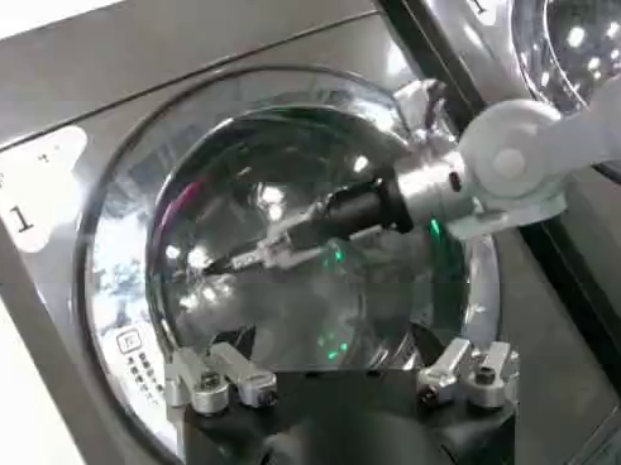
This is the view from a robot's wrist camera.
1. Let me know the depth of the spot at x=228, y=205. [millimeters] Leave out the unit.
573
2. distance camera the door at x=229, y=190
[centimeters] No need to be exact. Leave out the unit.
58
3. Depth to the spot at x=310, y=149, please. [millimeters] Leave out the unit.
605
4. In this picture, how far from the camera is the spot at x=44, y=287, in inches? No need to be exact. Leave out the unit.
20
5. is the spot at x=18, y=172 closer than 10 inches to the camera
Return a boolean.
False
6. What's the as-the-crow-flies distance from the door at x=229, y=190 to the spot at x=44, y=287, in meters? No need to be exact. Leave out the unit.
0.25
